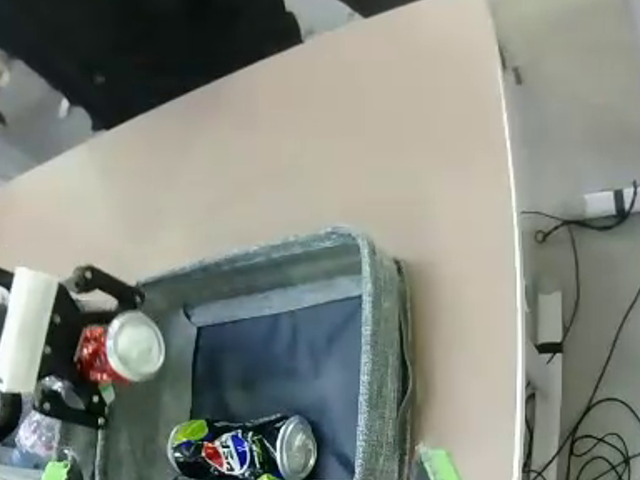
Give me the width of the dark can at (270, 450), please.
About 49 millimeters, judging by the image.
Tell me how far it is between the grey felt basket at (334, 265) and the dark can at (270, 450).
Approximately 166 millimeters.
What's the depth of the dark can at (270, 450) in this frame?
488 millimeters.
Can you tell how far the grey felt basket is from the camera?
The depth is 517 millimeters.
